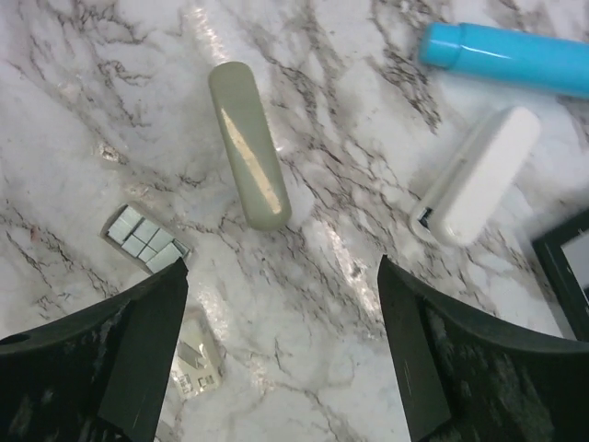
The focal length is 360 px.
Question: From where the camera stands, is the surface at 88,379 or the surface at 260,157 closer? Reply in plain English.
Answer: The surface at 88,379, it seems.

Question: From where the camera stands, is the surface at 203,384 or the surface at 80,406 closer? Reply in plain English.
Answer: The surface at 80,406, it seems.

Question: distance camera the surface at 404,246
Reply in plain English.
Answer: Somewhere near 10.7 in.

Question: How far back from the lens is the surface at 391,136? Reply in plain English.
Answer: Looks like 10.4 in.

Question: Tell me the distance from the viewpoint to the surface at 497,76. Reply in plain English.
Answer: The surface at 497,76 sits about 9.7 in away.

